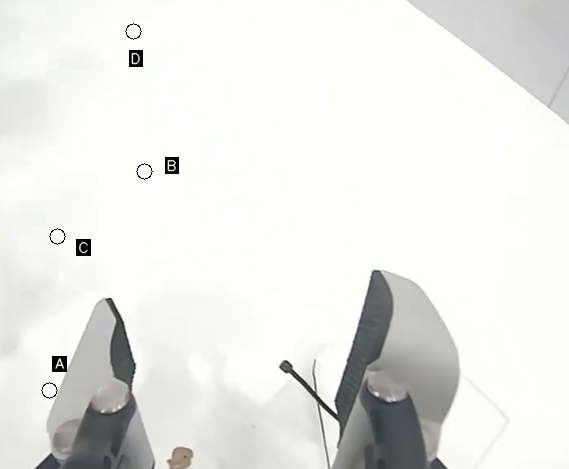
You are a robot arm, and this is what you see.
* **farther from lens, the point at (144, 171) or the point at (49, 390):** The point at (144, 171)
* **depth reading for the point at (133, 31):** 27.8 cm
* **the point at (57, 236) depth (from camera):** 22.1 cm
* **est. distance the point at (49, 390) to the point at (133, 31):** 24.3 cm
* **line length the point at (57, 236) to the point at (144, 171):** 6.6 cm
